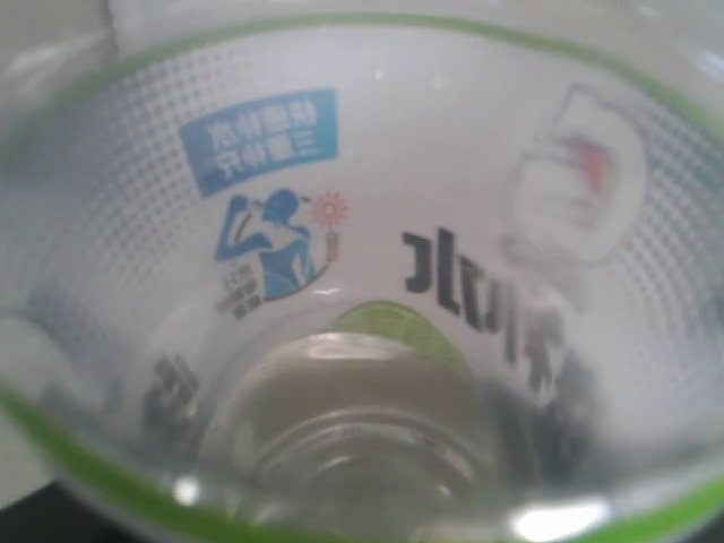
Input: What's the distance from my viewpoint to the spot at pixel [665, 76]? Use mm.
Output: ~344 millimeters
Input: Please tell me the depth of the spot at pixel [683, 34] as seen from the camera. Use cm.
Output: ~38.0 centimeters
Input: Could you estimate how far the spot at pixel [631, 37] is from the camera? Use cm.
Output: ~36.3 centimeters
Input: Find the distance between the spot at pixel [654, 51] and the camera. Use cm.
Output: ~36.0 centimeters
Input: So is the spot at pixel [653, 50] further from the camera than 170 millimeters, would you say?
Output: yep
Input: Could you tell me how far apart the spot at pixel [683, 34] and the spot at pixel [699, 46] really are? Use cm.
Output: ~1.4 centimeters
